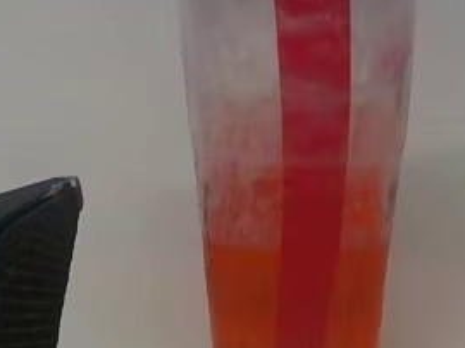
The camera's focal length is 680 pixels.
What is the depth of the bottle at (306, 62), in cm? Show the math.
Physical size ≈ 4.2 cm
Endpoints: (183, 61), (412, 64)
Size in pixels = √((412 - 183)² + (64 - 61)²) = 229 px
Depth = focal length × physical size / size in pixels = 680 × 4.2 / 229 = 12.5 cm
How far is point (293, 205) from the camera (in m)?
0.137
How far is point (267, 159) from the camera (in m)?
0.131
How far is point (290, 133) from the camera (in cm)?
12.8
